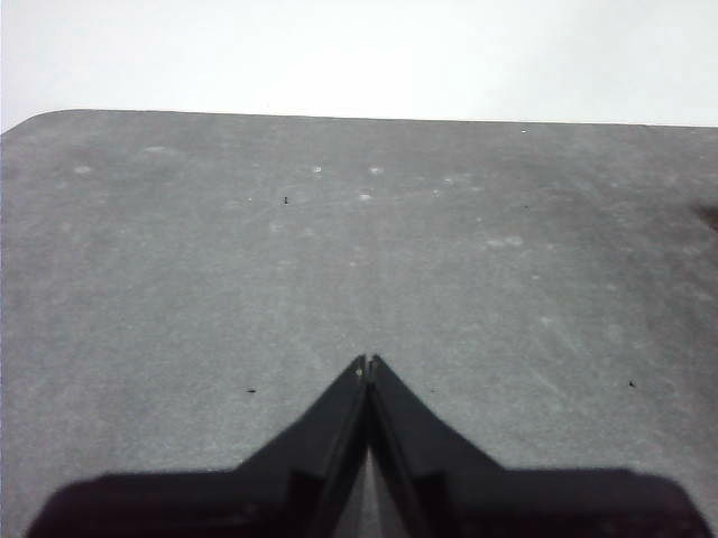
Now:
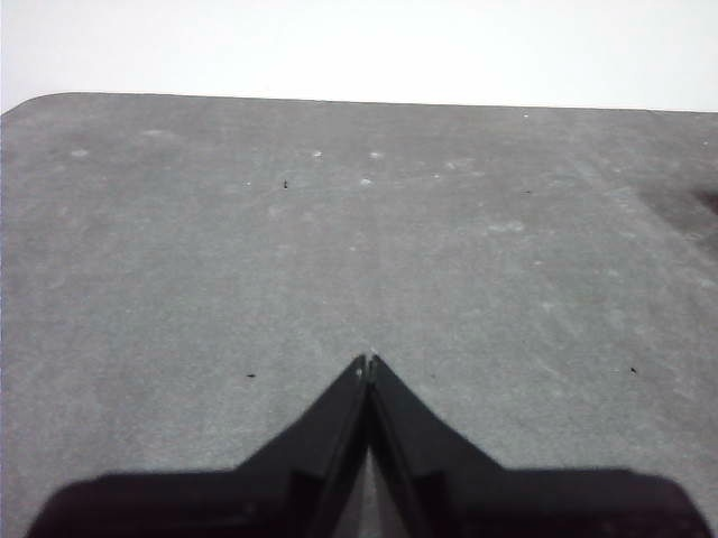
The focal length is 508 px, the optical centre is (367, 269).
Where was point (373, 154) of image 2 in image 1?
[372, 169]
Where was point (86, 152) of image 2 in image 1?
[89, 169]
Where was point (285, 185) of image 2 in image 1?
[285, 201]
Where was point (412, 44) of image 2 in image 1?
[411, 61]
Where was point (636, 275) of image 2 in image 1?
[634, 289]
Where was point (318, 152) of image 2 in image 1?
[318, 168]
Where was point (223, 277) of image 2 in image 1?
[224, 292]
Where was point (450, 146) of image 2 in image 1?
[449, 161]
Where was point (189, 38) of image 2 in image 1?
[191, 56]
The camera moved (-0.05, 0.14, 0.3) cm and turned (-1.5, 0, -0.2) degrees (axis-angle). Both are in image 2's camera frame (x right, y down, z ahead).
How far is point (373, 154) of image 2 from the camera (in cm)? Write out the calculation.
Same point in image 1: (372, 169)
Lens distortion: small
Without the rotation = (372, 169) rotated by (1.5, 0, 0.2) degrees = (372, 155)
Disparity in x = 372 - 373 = -1 px, too small to triangulate
Depth ≈ 55.4 cm
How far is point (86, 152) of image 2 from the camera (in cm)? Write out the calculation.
Same point in image 1: (89, 169)
Lens distortion: small
Without the rotation = (89, 169) rotated by (1.5, 0, 0.2) degrees = (88, 154)
Disparity in x = 88 - 86 = 2 px, too small to triangulate
Depth ≈ 51.7 cm
